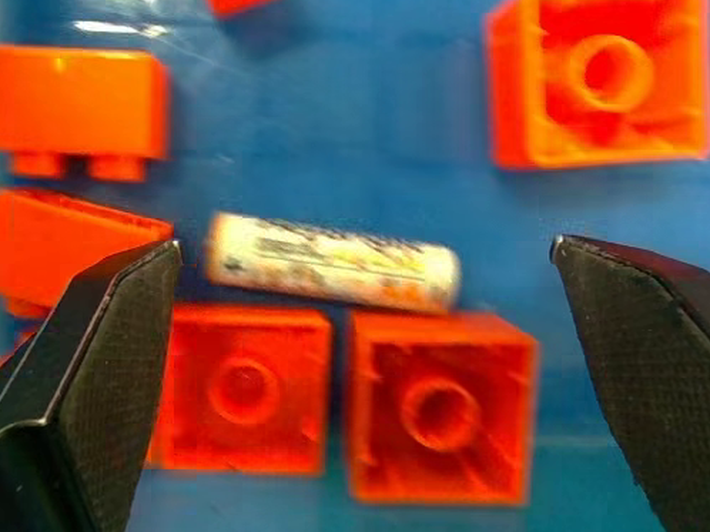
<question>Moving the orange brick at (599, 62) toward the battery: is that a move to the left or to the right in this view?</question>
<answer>left</answer>
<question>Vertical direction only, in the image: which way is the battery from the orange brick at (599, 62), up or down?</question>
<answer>down</answer>
